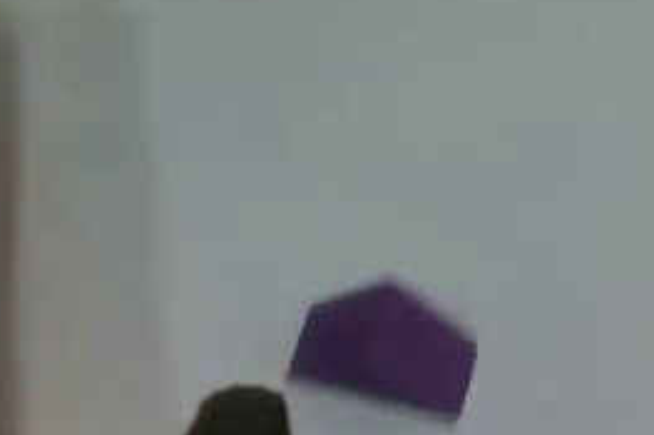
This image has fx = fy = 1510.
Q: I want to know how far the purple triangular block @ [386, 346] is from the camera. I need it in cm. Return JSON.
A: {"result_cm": 46.7}
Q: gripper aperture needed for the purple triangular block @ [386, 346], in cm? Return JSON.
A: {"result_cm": 3.9}
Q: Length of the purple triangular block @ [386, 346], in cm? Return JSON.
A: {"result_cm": 5.7}
